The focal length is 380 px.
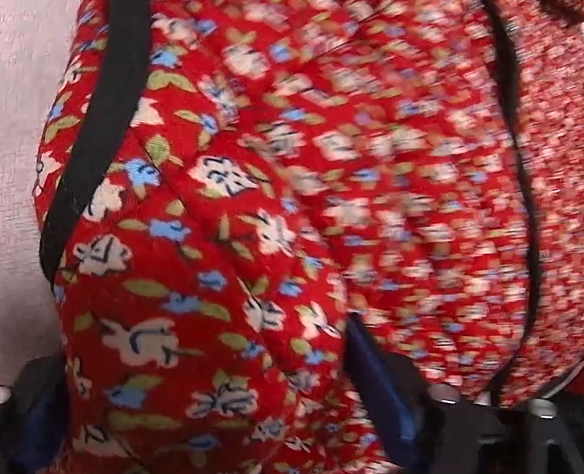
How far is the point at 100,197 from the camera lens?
0.078 m

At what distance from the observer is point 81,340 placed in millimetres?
71

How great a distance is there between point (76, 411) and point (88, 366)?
1.4 cm

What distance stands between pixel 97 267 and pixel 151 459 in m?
0.047

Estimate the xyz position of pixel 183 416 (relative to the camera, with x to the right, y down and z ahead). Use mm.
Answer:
(-22, 40, 74)

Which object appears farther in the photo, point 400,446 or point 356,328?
point 356,328

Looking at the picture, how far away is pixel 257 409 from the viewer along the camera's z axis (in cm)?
8.3

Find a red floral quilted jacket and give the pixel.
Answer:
[343, 111]

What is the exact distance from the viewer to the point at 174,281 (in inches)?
3.05

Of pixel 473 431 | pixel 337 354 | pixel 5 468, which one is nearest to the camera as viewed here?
pixel 5 468

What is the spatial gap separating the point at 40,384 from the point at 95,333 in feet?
0.067

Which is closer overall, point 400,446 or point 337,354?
point 400,446

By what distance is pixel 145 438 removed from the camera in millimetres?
71

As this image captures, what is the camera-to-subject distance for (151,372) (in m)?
0.073

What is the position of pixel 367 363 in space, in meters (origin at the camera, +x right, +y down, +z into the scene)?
(0.021, 0.033, 0.096)

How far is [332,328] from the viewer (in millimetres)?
104

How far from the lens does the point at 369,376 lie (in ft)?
0.311

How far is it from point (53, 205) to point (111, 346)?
0.115 ft
